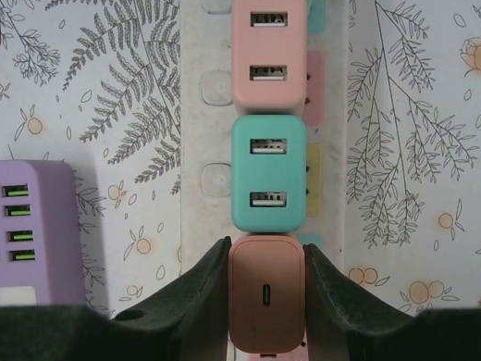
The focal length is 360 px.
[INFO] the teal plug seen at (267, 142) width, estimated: 2.5 centimeters
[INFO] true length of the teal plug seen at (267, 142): 4.0 centimeters
